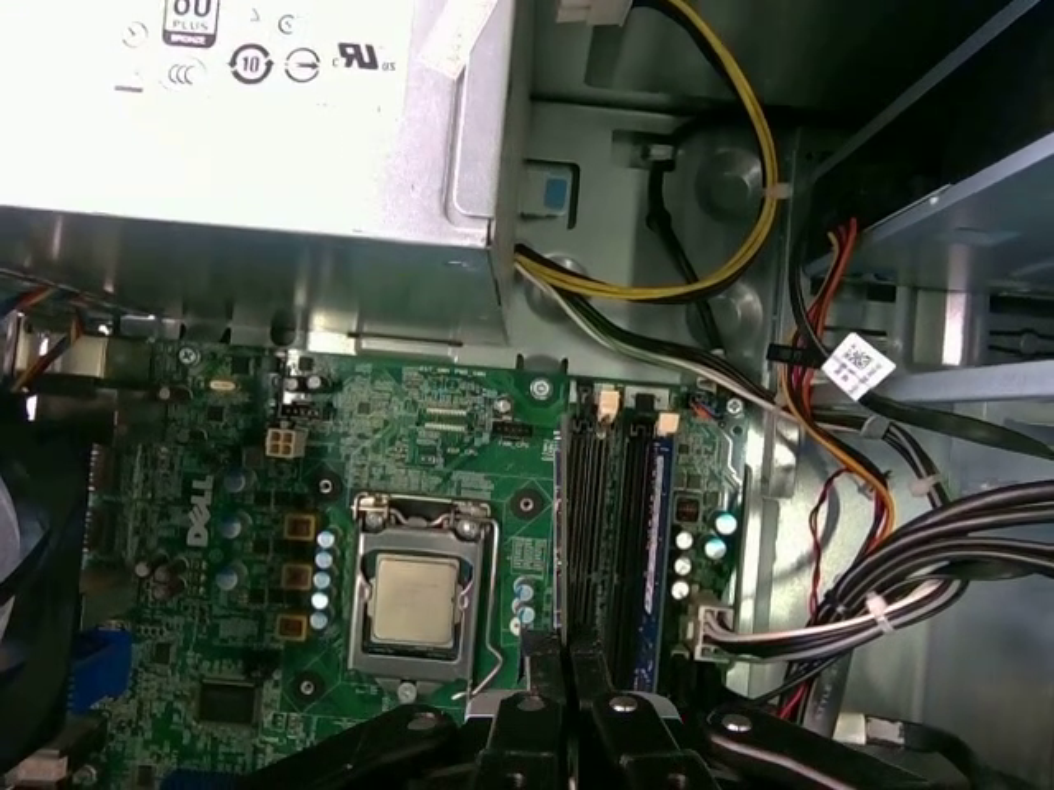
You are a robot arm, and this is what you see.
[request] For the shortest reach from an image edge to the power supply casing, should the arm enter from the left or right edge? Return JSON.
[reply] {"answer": "left"}
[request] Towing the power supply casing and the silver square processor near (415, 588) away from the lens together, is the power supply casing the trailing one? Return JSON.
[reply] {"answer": "yes"}
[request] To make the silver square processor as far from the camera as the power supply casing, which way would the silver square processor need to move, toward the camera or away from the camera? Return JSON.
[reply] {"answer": "toward the camera"}
